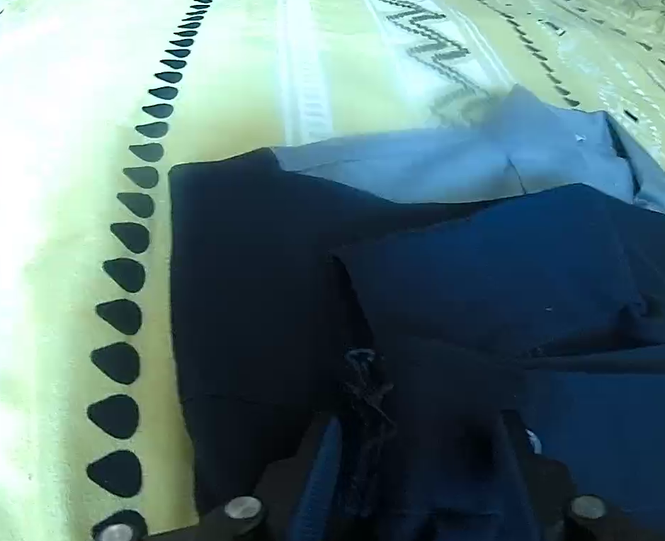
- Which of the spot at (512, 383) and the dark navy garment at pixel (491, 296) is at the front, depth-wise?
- That's the spot at (512, 383).
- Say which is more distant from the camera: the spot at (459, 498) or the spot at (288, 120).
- The spot at (288, 120) is farther.
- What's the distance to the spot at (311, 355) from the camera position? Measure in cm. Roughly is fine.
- It's 13 cm away.
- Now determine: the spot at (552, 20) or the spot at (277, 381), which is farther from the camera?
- I think the spot at (552, 20).
